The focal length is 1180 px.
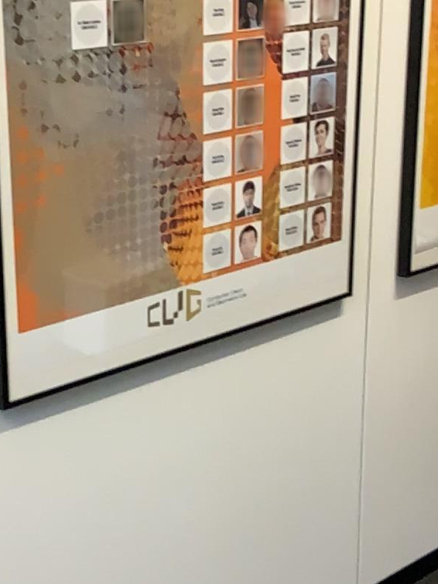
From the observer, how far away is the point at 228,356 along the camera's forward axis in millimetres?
2336

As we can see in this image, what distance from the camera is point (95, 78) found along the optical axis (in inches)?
75.9

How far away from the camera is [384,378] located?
2.75 metres

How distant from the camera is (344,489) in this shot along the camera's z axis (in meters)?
2.75

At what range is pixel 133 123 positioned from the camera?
201 cm

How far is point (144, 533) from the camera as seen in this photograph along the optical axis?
230cm

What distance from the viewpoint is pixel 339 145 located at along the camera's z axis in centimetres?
246

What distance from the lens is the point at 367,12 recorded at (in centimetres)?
243

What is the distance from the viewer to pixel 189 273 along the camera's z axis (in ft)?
7.18
